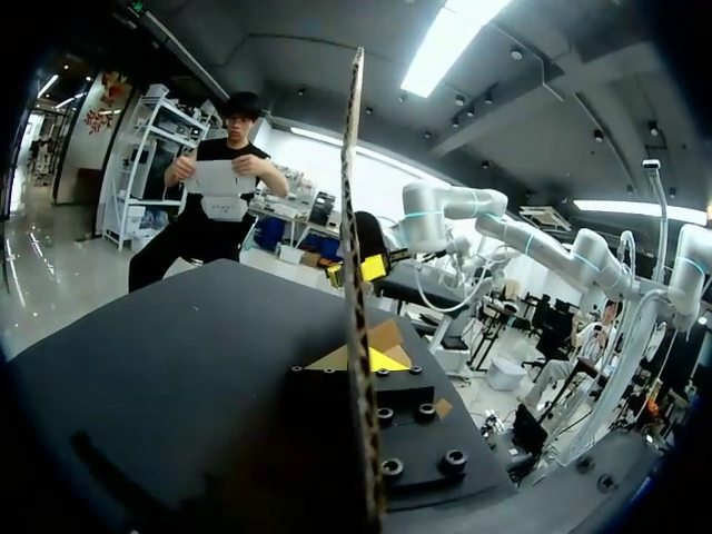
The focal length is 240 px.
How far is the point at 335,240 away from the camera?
445.0cm

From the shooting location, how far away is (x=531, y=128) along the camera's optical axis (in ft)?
7.543

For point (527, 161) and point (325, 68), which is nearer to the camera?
point (325, 68)

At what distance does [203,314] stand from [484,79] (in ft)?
10.756

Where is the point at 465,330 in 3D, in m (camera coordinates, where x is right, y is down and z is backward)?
(1.003, 0.646, -1.966)

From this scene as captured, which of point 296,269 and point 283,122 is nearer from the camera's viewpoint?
point 296,269

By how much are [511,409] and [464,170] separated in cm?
445.7

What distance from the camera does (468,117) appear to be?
263.5cm

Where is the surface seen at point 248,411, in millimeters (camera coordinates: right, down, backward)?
(-130, 178, -217)

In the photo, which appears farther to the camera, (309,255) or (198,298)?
(309,255)

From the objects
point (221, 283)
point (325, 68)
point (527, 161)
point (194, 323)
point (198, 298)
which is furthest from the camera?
point (527, 161)

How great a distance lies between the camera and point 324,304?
0.656m

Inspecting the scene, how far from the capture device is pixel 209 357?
27.2 cm

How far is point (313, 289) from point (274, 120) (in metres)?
4.865

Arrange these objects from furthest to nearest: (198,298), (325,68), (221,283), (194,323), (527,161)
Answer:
(527,161) > (325,68) > (221,283) > (198,298) > (194,323)

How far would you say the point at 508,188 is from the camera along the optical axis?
445.7 cm

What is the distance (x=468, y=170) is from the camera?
436.6cm

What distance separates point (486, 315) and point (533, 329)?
2.776 meters

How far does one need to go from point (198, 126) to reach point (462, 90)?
3651 mm

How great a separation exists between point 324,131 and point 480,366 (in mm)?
4625

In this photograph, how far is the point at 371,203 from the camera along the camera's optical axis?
4.773 meters

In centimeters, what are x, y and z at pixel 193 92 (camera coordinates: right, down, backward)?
(-301.5, -308.9, -262.9)

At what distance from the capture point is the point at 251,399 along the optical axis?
0.237 meters
